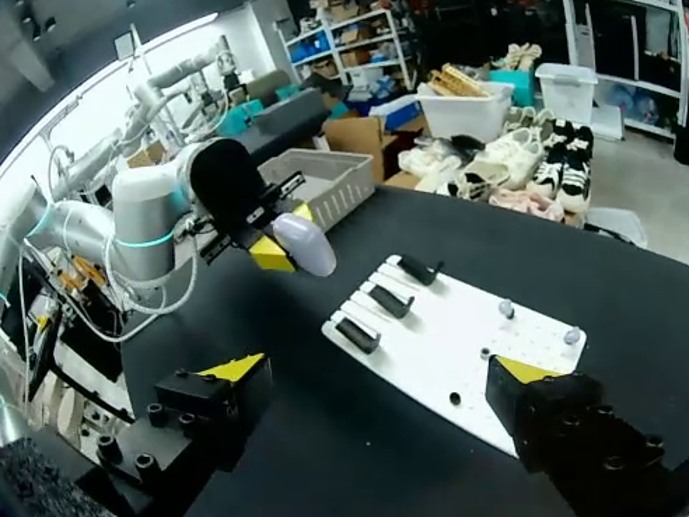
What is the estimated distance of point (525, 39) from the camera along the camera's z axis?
2123 millimetres

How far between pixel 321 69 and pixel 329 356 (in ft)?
15.678

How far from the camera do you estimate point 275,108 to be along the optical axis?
1333 millimetres

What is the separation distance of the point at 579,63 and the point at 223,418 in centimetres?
340.0

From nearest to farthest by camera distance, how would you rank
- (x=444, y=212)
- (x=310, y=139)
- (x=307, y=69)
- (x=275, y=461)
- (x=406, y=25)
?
(x=275, y=461) → (x=444, y=212) → (x=310, y=139) → (x=406, y=25) → (x=307, y=69)

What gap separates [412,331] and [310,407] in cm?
15.5

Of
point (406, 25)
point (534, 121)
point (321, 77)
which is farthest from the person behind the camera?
point (321, 77)

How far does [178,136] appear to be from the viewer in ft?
8.398

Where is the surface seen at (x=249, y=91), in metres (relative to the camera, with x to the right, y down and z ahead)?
(-1.190, -1.968, 3.017)

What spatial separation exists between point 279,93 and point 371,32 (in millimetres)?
1420

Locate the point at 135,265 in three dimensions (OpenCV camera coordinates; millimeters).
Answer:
(-319, 13, 366)

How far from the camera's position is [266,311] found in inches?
18.37

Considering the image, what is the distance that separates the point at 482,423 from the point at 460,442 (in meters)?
0.029

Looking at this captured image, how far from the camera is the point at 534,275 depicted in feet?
1.095

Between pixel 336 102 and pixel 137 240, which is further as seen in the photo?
pixel 336 102

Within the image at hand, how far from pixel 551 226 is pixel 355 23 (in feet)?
12.855

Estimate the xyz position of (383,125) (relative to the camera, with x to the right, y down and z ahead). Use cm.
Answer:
(26.4, -97.7, 199.9)

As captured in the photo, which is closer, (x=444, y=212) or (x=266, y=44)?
(x=444, y=212)

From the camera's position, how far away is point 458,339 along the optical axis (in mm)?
309

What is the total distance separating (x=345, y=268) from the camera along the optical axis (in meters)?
0.477

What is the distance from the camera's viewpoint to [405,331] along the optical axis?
0.345 metres

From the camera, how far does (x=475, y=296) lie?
34.1cm

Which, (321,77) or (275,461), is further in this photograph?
(321,77)
